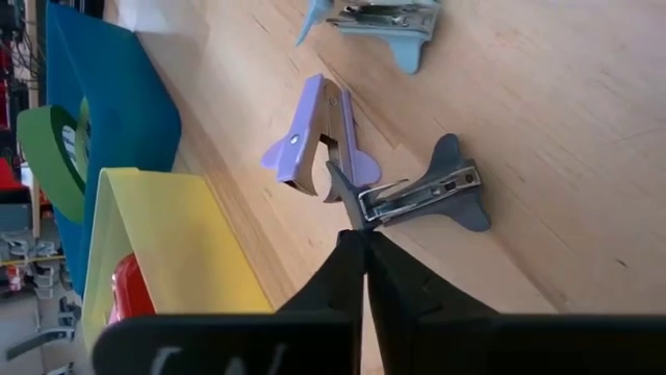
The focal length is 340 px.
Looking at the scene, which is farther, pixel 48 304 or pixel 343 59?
pixel 48 304

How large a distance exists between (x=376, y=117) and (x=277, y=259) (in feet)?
0.370

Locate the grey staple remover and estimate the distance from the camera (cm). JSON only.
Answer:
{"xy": [423, 195], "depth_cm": 11.7}

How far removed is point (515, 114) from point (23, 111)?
391mm

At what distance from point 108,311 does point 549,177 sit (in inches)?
16.97

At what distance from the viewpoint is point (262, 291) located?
0.227 m

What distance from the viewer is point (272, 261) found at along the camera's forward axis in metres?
0.217

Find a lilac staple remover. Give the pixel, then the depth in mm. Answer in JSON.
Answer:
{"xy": [316, 141], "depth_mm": 138}

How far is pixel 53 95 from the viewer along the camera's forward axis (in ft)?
1.197

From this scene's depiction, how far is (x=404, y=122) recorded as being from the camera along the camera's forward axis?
0.460ft

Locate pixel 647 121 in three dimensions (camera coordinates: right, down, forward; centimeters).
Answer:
(8.3, -1.9, 8.9)

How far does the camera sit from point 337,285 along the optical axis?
69 mm

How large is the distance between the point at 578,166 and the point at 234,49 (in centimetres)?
20.6

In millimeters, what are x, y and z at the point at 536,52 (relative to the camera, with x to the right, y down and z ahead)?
(63, -44, 105)

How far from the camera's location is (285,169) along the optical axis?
0.131m

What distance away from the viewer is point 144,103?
271mm

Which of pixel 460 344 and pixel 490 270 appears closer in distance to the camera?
pixel 460 344

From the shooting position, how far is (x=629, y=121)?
3.61 inches

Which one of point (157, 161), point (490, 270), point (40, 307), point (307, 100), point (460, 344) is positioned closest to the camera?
point (460, 344)
